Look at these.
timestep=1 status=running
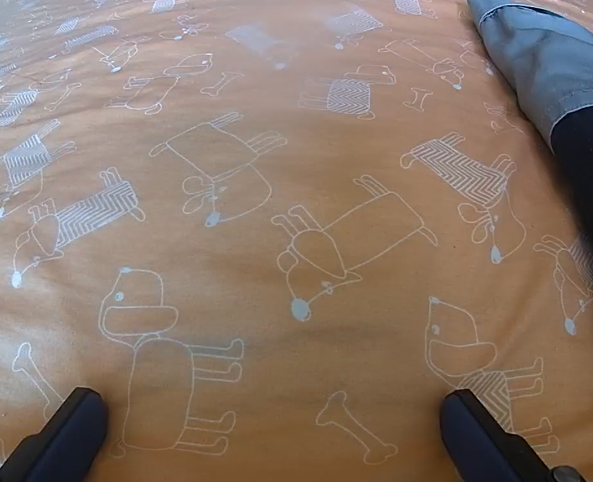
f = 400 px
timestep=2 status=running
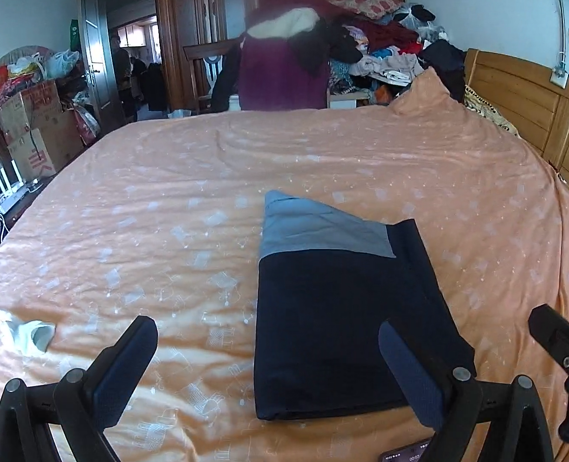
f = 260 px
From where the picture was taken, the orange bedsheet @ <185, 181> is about 59.7 cm away.
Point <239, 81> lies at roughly 134.8 cm from the camera.
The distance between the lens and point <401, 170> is 63.0 cm.
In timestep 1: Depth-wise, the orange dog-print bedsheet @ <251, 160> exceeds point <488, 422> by 6.9 cm.
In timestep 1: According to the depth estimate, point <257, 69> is 19.1 cm from the camera.
